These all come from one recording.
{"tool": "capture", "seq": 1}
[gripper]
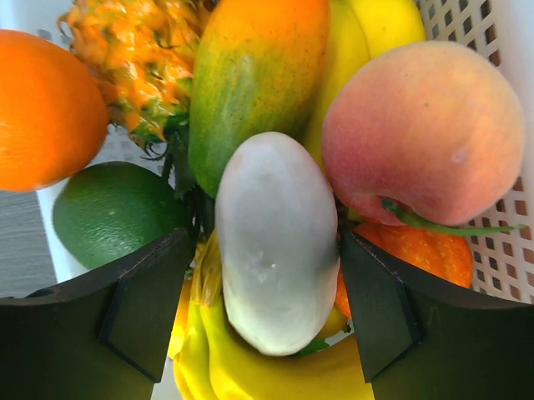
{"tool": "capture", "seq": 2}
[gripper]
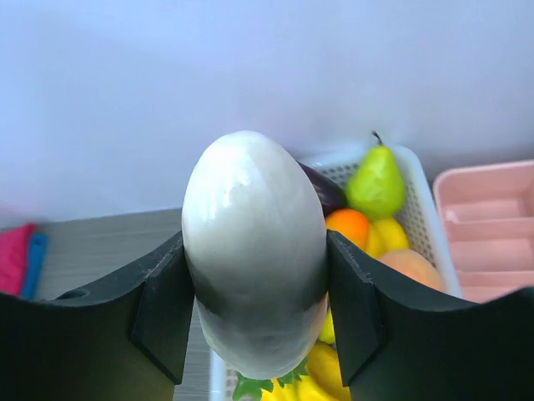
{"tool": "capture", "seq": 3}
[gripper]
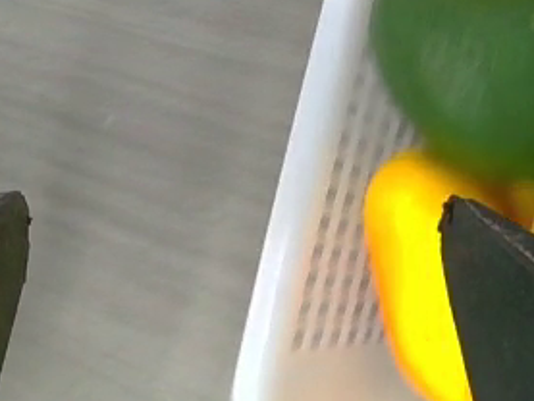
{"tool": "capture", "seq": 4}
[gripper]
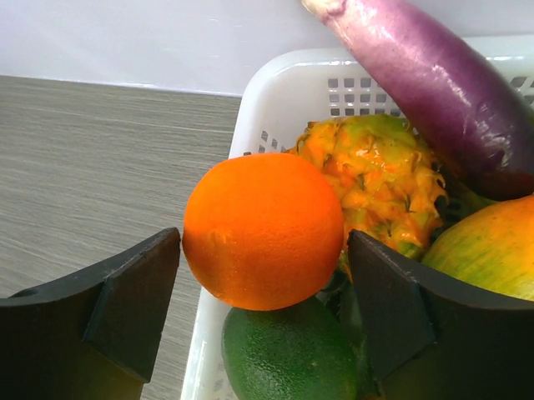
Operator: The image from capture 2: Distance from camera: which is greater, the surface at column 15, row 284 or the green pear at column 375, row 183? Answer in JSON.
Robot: {"estimate": "surface at column 15, row 284"}
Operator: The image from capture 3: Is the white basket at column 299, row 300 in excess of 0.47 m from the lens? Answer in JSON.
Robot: {"estimate": false}
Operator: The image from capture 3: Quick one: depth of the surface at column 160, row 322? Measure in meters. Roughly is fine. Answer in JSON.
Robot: {"estimate_m": 0.39}
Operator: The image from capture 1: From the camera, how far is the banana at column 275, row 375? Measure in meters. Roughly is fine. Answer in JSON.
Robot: {"estimate_m": 0.17}
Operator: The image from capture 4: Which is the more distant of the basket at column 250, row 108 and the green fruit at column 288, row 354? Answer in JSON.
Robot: {"estimate": "basket"}
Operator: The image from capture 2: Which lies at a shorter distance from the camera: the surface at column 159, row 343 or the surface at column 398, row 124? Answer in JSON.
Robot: {"estimate": "surface at column 159, row 343"}
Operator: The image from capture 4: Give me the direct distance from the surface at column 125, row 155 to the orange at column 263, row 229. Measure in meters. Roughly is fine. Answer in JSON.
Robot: {"estimate_m": 0.29}
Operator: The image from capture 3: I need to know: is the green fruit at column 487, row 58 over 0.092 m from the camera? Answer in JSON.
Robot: {"estimate": true}
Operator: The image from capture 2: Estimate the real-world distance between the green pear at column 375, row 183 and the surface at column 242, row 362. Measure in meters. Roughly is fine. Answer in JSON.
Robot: {"estimate_m": 0.31}
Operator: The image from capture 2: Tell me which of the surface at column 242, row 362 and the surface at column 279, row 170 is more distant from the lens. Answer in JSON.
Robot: {"estimate": "surface at column 242, row 362"}
